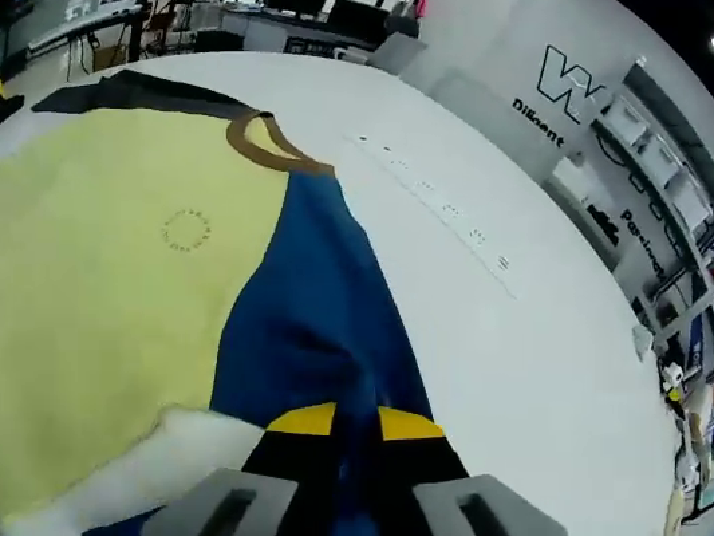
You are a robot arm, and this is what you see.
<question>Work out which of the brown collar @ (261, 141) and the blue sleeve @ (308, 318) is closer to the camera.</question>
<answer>blue sleeve</answer>
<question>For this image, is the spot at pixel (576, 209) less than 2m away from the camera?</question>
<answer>yep</answer>
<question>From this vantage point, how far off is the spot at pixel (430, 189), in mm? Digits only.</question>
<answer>320</answer>
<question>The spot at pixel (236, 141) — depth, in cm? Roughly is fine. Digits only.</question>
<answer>23</answer>
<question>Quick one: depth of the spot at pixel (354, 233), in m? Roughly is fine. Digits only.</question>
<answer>0.20</answer>
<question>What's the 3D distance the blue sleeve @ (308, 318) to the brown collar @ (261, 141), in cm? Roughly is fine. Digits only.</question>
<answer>19</answer>
